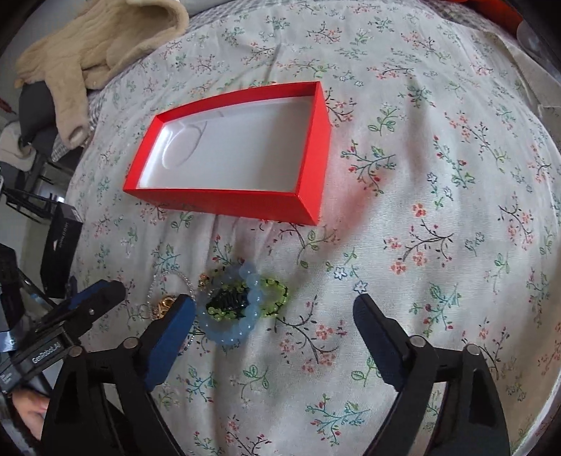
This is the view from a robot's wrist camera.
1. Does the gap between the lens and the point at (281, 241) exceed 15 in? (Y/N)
N.
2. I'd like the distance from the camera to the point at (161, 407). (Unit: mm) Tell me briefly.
Seen from the camera, the point at (161, 407) lies at a depth of 149 mm.
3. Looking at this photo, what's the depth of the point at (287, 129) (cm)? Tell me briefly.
The point at (287, 129) appears at a camera distance of 14.4 cm.
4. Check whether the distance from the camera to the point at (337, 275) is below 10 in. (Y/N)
Y.
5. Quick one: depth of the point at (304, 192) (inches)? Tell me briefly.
The distance between the lens and the point at (304, 192) is 4.7 in.
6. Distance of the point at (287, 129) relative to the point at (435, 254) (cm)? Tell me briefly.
distance from the point at (435, 254) to the point at (287, 129) is roughly 14.0 cm
